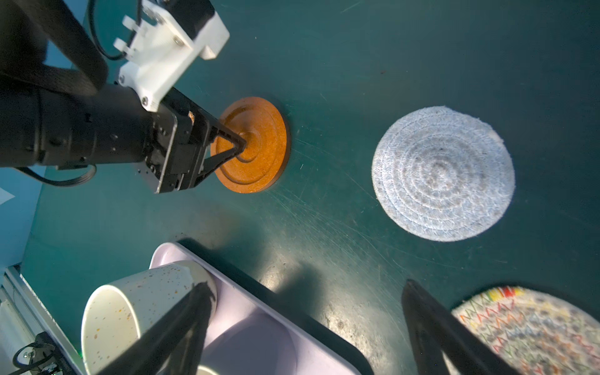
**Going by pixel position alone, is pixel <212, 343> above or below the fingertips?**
below

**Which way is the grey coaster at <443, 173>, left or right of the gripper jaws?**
right

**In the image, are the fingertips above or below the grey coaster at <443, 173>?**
below

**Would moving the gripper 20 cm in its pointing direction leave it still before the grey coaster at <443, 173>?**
no

